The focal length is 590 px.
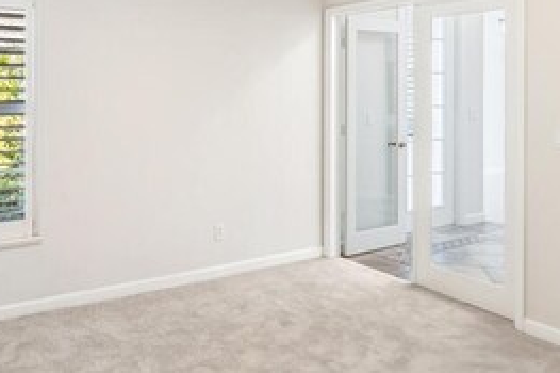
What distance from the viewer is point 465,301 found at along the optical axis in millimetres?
4089

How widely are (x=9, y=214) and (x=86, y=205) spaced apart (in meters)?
0.47

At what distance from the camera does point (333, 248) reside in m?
5.00

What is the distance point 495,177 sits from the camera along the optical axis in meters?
4.21

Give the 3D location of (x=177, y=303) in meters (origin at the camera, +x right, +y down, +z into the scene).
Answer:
(-0.67, 0.72, 3.85)

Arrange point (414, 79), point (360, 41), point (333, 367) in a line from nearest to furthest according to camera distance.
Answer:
point (333, 367) → point (414, 79) → point (360, 41)

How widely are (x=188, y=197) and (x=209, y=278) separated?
61 centimetres

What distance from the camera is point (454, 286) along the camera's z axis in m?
4.16

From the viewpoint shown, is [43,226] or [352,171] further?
[352,171]

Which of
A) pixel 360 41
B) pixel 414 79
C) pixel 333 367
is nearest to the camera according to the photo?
pixel 333 367

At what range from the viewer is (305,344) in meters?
3.35

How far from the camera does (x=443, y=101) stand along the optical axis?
4.19m

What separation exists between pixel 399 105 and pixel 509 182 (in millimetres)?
1661

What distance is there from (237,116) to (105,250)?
1.35 m

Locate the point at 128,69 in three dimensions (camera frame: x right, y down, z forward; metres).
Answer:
(-1.00, -0.77, 3.73)

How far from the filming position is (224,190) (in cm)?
435

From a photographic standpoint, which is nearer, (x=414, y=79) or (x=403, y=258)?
(x=414, y=79)

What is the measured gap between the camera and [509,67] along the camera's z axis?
3.59 m

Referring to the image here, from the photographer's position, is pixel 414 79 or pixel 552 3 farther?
pixel 414 79

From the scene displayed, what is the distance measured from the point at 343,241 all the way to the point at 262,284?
3.43ft

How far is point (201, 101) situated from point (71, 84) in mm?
970

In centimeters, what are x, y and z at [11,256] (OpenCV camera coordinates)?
(-160, 41, 342)

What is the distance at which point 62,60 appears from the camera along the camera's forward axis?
3.43m
